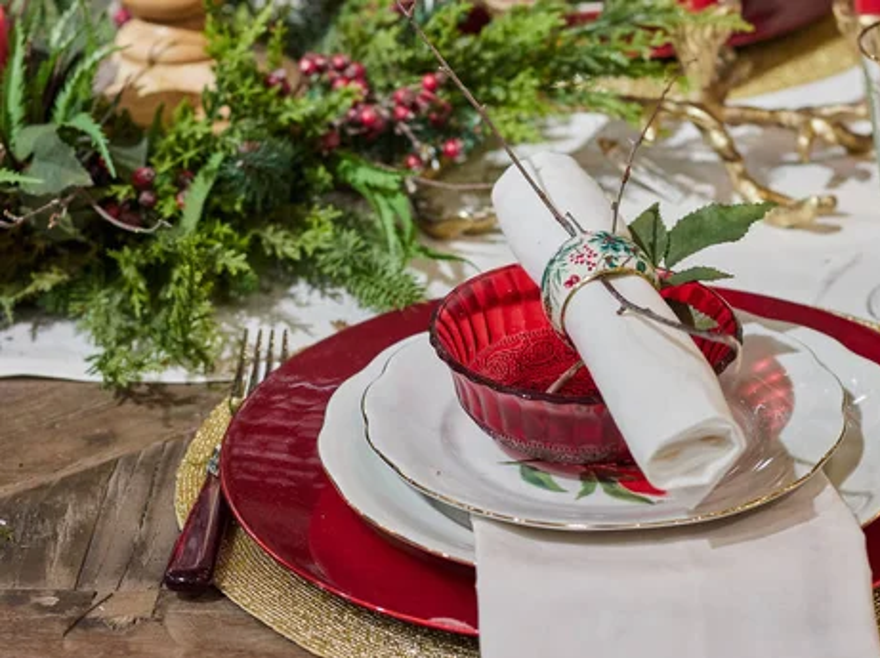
Okay, the small white plate @ <592, 494> versus pixel <369, 258>: which one's closer to the camera? Answer: the small white plate @ <592, 494>
Now find how far the rolled white napkin @ <623, 344> is from the red dinner plate @ <445, 588>. Answer: 12.4 centimeters
At what distance from the camera does the red dinner plate @ <445, 588> appear? Answer: 91.1 centimeters
What is the distance between the camera and pixel <529, 616>? Answer: 86.6 centimeters
Please compute the straight-line distance between the small white plate @ <592, 494> and the white plate with gold rim @ <451, 536>. Answer: 6.1 centimeters
Taking depth into account, what's the distance between pixel <60, 533> and pixel <369, 258>? Answer: 29.7 centimeters
Pixel <212, 582> and pixel <529, 616>: distance? Answer: 15.2 centimeters
What is the depth value of the white plate with gold rim @ <451, 536>? Answer: 91.5 centimeters
